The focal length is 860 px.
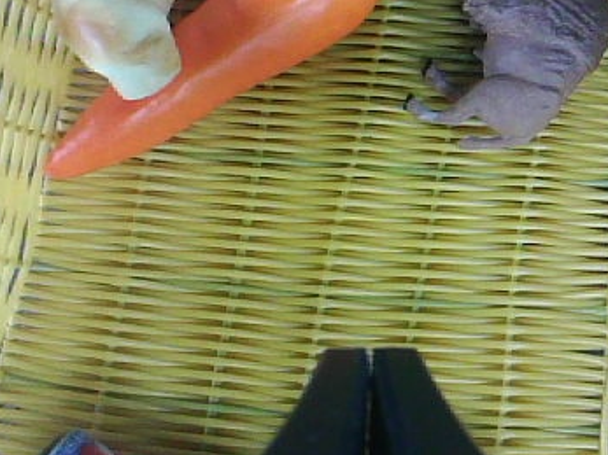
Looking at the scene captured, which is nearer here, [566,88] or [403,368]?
[403,368]

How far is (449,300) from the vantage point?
31.3cm

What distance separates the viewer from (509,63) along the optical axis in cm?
30.2

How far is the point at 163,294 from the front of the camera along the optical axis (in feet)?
1.06

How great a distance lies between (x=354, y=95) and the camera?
0.33 m

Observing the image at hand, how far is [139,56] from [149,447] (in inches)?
5.39

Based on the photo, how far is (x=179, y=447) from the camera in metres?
0.31

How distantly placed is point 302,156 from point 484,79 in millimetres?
74

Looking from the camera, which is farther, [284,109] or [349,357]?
[284,109]

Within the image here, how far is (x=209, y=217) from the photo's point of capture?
1.073 ft

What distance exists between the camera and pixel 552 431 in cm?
30.4

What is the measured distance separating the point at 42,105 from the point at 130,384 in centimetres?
10.7

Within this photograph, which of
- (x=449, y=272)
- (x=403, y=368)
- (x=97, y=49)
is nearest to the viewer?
(x=403, y=368)

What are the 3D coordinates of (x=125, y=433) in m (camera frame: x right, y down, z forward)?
(-0.063, 0.073, 0.316)

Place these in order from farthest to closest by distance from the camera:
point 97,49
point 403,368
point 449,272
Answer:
1. point 449,272
2. point 97,49
3. point 403,368

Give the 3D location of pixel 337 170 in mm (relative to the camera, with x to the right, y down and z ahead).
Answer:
(13, -22, 325)

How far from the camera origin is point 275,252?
323 mm

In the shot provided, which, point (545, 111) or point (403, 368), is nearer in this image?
point (403, 368)

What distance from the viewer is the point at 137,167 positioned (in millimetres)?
330

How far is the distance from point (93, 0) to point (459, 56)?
0.440 ft

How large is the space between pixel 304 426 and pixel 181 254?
238mm

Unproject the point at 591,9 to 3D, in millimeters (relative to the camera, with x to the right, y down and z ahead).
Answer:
(103, -78, 301)
